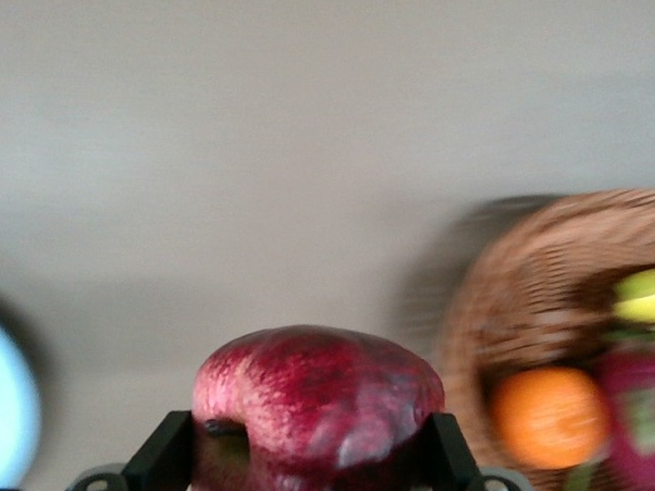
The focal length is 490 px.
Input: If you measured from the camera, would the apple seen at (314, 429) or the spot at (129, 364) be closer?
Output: I'd say the apple seen at (314, 429).
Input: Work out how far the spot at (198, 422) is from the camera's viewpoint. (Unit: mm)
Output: It's roughly 144 mm from the lens.
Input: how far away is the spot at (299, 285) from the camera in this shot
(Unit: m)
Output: Its depth is about 0.376 m.
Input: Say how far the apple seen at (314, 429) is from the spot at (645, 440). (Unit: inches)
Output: They're about 11.8 in apart.
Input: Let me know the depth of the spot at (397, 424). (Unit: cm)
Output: 12.9 cm.
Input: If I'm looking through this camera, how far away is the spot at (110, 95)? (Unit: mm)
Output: Its depth is about 351 mm.
